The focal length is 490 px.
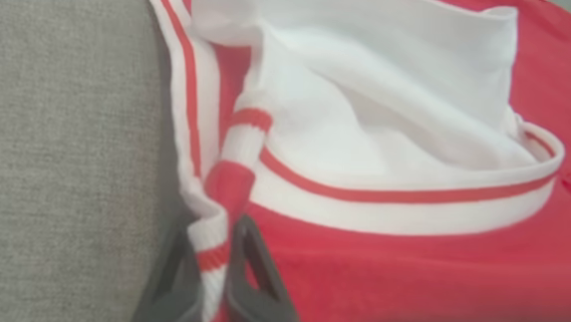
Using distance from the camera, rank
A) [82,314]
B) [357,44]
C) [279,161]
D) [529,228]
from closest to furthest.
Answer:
[82,314] → [279,161] → [357,44] → [529,228]

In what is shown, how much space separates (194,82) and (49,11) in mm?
60

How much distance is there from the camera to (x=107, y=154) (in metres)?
0.138

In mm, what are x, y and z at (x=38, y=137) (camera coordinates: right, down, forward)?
(-70, -7, 132)

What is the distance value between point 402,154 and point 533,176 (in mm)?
46

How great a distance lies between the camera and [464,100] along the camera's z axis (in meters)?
0.168

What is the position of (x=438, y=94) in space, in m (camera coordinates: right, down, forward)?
(0.048, -0.021, 0.165)

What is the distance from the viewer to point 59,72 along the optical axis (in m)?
0.147

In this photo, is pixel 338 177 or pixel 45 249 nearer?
pixel 45 249

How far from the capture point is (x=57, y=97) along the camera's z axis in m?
0.142

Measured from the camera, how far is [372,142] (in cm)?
15.3

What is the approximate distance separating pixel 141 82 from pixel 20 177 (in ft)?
0.169

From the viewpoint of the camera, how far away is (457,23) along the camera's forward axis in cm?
15.9

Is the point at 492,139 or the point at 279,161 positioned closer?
the point at 279,161

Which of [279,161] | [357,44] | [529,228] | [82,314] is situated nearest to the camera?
[82,314]

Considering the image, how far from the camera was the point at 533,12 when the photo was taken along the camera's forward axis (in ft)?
0.967

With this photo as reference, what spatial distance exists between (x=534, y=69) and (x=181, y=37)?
189 mm

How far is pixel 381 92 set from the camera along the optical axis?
0.154 meters

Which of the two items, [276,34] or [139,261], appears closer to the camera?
[139,261]

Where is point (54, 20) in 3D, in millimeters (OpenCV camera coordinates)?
(-78, -48, 158)

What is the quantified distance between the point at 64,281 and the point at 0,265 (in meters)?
0.015

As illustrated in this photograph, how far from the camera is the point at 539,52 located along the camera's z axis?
0.278m
